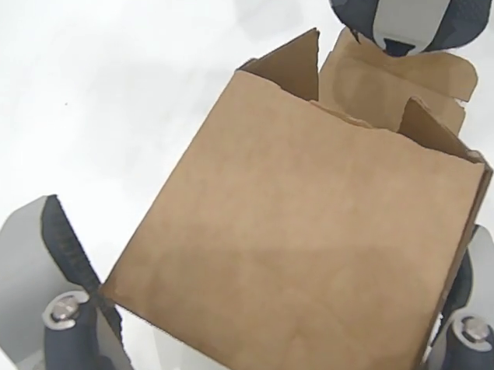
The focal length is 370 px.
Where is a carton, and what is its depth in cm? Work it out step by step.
Location: (298, 228)
Opposite edges: (187, 149), (442, 304)
Size in the image = sqrt((442 - 187)^2 + (304 - 149)^2) = 298 px
True size ≈ 8.0 cm
Distance = focal length * true size / size in the image = 370 * 8.0 / 298 = 9.9 cm
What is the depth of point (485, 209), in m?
0.18
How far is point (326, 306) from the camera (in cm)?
9.0
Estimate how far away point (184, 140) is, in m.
0.20
